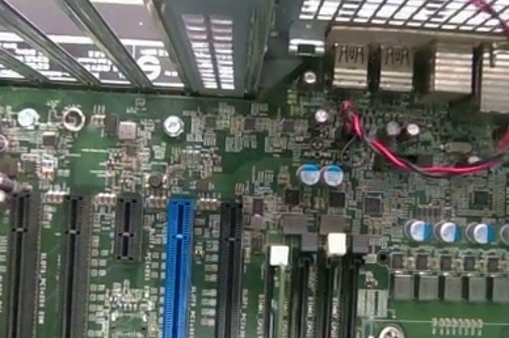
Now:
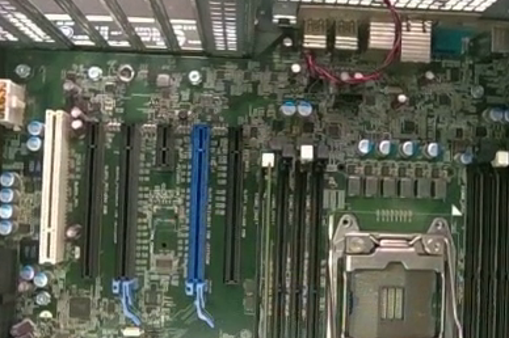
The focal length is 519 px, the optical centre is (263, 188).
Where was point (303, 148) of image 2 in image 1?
[332, 236]
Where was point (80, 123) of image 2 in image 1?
[2, 195]
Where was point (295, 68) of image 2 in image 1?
[321, 116]
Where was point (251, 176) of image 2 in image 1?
[253, 269]
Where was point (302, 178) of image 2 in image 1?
[328, 275]
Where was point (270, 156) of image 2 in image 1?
[283, 249]
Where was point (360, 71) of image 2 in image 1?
[412, 120]
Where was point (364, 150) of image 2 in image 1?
[418, 235]
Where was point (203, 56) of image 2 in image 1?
[187, 96]
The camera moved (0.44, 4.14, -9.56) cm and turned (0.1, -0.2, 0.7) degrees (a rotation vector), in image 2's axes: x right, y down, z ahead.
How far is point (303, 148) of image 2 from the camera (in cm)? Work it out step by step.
In image 1: (332, 236)
Lens distortion: small
Without the rotation = (332, 236) rotated by (-0.1, 0.2, -0.7) degrees = (334, 236)
Parallax in y = 236 - 148 = 88 px
Pixels from centre = 236 - 188 = 48 px
Depth = (focal length · move down - pixels from centre · move ahead) / parallax = (519 · 4.14 - 48 · (-9.56)) / 88 = (2148.66 - (-458.88)) / 88 = 2607.54 / 88 = 29.6 cm
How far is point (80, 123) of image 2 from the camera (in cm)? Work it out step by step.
In image 1: (2, 195)
Lens distortion: small
Without the rotation = (2, 195) rotated by (-0.1, 0.2, -0.7) degrees = (4, 199)
Parallax in x = 4 - 80 = -76 px
Pixels from centre = 4 - 263 = -259 px
Depth = (focal length · move right - pixels from centre · move ahead) / parallax = (519 · 0.44 - (-259) · (-9.56)) / (-76) = (228.36 - 2476.04) / (-76) = -2247.68 / (-76) = 29.6 cm
